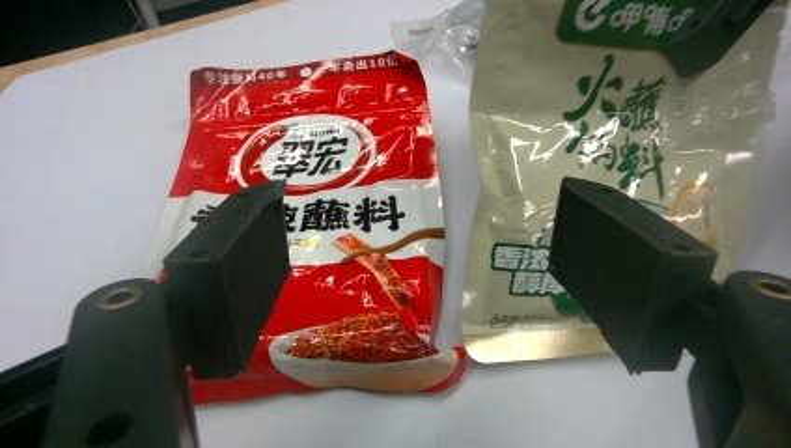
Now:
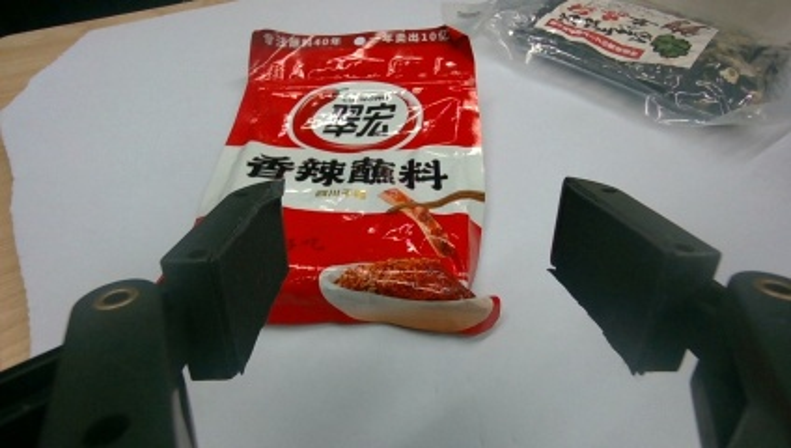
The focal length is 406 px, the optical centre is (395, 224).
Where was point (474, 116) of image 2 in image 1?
[429, 144]
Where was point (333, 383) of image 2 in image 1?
out of view
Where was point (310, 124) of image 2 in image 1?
[259, 165]
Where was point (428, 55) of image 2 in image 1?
[377, 82]
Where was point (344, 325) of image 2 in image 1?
[302, 394]
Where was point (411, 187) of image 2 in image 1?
[366, 230]
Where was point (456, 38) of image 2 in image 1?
[404, 63]
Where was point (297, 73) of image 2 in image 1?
[243, 111]
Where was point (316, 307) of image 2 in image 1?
[270, 379]
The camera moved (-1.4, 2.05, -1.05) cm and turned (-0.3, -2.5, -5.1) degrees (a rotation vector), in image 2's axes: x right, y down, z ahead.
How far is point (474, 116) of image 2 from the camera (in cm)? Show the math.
Same point in image 1: (429, 144)
Lens distortion: small
Without the rotation = (429, 144) rotated by (0.3, 2.5, 5.1) degrees = (454, 146)
Shift in y = 146 − 116 = 30 px
Pixels from centre = 146 − 224 = -78 px
Depth = (focal length × move down − pixels from centre × move ahead) ÷ shift = (406 × 2.05 − (-78) × (-1.05)) ÷ 30 = (832.3 − 81.9) ÷ 30 = 750.4 ÷ 30 = 25.0 cm
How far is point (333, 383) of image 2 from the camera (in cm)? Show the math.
Same point in image 1: out of view, so can't triangulate
Estimated depth ≈ 15.8 cm
